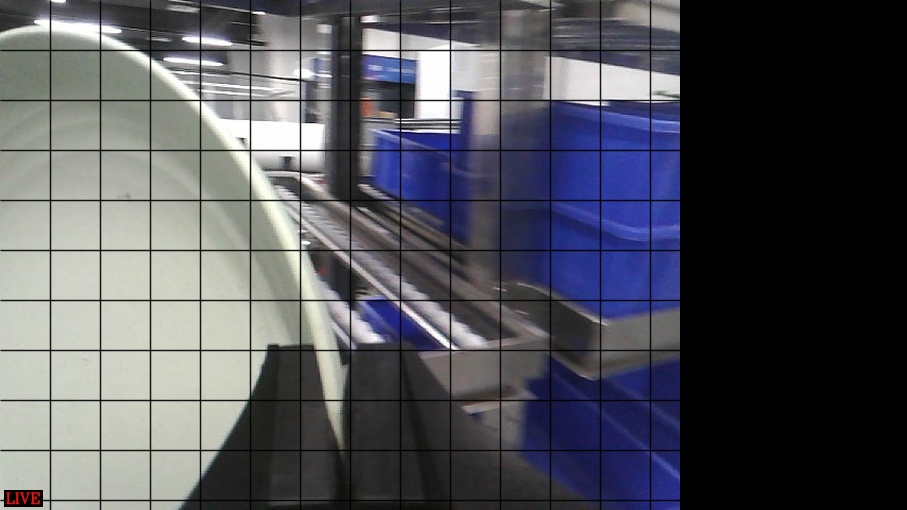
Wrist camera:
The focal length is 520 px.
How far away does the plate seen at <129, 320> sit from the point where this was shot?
16.9 cm
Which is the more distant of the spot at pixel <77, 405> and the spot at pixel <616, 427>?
the spot at pixel <616, 427>
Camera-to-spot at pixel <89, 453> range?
17.0 cm
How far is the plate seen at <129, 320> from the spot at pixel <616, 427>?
119.9 cm
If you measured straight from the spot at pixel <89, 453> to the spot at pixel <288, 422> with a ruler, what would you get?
12.0 cm
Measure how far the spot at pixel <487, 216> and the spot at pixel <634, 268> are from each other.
20.9 cm
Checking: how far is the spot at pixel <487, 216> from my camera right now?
78.8 cm
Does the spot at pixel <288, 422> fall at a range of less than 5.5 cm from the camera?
nope
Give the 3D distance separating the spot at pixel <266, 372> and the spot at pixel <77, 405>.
10.9 cm
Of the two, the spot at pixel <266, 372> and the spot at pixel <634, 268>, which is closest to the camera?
the spot at pixel <266, 372>
